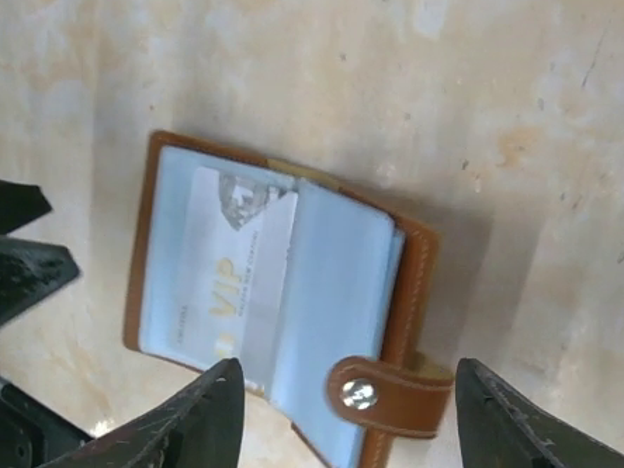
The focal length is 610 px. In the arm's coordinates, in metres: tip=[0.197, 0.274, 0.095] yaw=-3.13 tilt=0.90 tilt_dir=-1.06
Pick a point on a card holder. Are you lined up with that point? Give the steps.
Card holder: at (388, 394)
Going straight down, the gripper lands at: (473, 321)
Offset right in the image ≈ -0.006 m
Offset up in the image ≈ -0.015 m
Image right, in the arm's axes = (cos(yaw), sin(yaw)) = (cos(-3.13), sin(-3.13)) = (-1.000, -0.012)
Image up, in the arm's axes = (-sin(yaw), cos(yaw)) = (0.012, -1.000)
Move = offset right × image right + offset up × image up = -0.006 × (-1.000, -0.012) + (-0.015) × (0.012, -1.000) = (0.006, 0.015) m
Goal = tip + move = (0.197, 0.274) + (0.006, 0.015) = (0.203, 0.289) m
Length of the move = √(0.006² + 0.015²) = 0.016 m
Lined up (within 0.02 m)? 0.016 < 0.02, so yes
